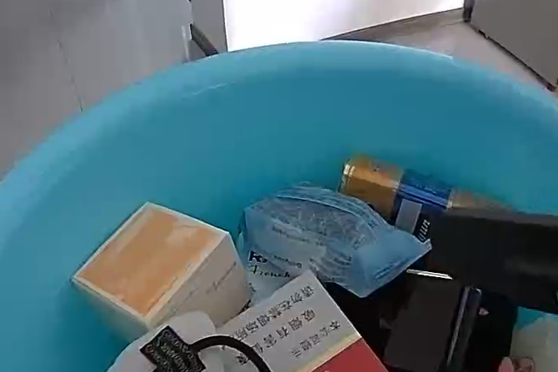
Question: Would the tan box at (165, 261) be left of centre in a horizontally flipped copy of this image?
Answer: no

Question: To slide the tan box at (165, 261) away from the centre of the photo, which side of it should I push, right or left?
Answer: right

